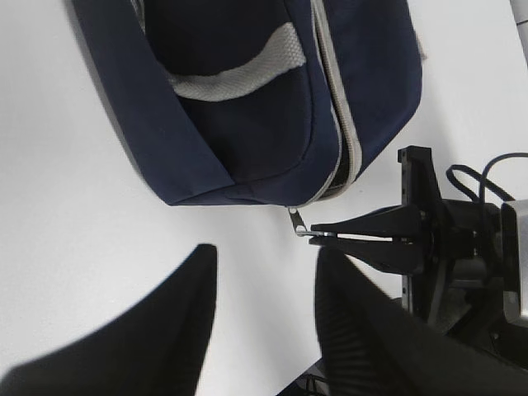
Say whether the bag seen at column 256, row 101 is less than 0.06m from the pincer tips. No
